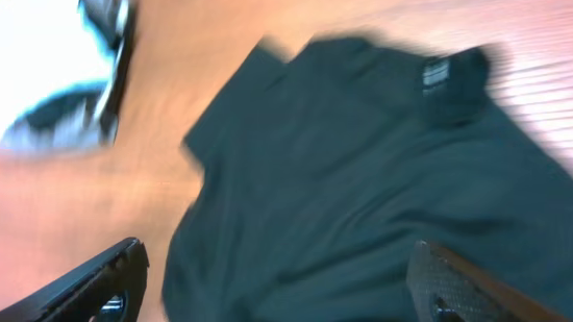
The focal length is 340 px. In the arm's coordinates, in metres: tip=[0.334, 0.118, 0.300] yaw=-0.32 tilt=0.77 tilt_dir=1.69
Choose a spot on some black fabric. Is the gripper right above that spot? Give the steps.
Black fabric: at (341, 180)
Going straight down, the gripper lands at: (386, 230)
Offset right in the picture ≈ -0.049 m
Offset up in the picture ≈ 0.058 m
Picture right, in the arm's axes = (cos(yaw), sin(yaw)) = (cos(-0.32), sin(-0.32)) = (0.949, -0.315)
Picture up, in the arm's axes = (-sin(yaw), cos(yaw)) = (0.315, 0.949)
Move = offset right × picture right + offset up × picture up = -0.049 × (0.949, -0.315) + 0.058 × (0.315, 0.949) = (-0.028, 0.070) m
Target = tip + move = (0.334, 0.118) + (-0.028, 0.070) = (0.306, 0.188) m
Distance to move = √((-0.028)² + 0.070²) = 0.075 m
Lined up (within 0.02 m)? 0.075 ≥ 0.02, so no
